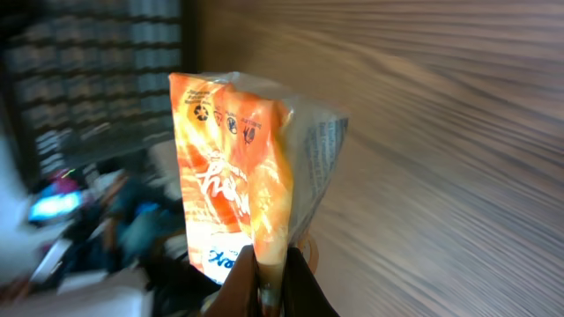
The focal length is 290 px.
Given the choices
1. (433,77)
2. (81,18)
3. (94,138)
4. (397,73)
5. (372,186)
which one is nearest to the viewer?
(433,77)

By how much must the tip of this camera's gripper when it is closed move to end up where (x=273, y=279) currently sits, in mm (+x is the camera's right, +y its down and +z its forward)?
(-2, 1, -11)

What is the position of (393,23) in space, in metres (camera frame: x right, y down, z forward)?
(0.090, -0.105, 0.223)

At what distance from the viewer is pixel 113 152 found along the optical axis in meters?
0.465

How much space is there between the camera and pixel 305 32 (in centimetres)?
29.7

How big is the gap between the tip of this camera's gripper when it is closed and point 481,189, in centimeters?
17.5

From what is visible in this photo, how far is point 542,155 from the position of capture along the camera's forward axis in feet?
0.554

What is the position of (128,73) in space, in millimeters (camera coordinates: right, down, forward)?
(-226, -126, 425)

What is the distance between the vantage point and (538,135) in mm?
169

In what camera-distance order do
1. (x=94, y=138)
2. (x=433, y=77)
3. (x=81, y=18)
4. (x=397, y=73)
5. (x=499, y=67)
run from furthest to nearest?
1. (x=94, y=138)
2. (x=81, y=18)
3. (x=397, y=73)
4. (x=433, y=77)
5. (x=499, y=67)

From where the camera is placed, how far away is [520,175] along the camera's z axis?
0.179m

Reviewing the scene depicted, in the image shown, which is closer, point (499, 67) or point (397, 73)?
point (499, 67)

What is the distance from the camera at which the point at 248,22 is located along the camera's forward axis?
1.207ft

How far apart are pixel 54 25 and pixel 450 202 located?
46.5 centimetres

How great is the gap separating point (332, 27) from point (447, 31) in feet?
0.343

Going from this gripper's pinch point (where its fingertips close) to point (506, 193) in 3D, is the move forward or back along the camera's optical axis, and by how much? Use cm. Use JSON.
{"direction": "forward", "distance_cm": 9.1}

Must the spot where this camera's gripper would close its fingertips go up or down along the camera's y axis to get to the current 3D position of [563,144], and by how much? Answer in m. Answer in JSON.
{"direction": "up", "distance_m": 0.042}

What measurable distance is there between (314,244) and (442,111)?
215mm

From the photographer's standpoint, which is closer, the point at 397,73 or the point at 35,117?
the point at 397,73

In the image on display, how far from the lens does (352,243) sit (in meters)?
0.300

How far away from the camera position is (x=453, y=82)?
0.198 metres

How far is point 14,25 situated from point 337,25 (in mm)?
358

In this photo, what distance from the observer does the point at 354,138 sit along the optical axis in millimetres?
273

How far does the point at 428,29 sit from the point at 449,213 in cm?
13.8

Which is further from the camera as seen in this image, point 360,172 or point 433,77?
point 360,172

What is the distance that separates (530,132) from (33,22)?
0.486 m

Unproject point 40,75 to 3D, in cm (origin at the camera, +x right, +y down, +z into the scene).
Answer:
(-29.9, -10.3, 35.4)
